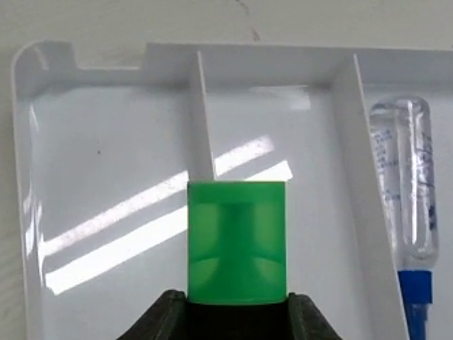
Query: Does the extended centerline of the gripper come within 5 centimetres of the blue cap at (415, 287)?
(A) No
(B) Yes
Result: A
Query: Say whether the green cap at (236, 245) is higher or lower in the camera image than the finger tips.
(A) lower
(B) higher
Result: B
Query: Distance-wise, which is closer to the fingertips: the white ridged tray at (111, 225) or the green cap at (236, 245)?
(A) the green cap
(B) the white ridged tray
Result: A
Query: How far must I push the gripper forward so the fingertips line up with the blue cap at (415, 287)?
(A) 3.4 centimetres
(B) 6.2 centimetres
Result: B
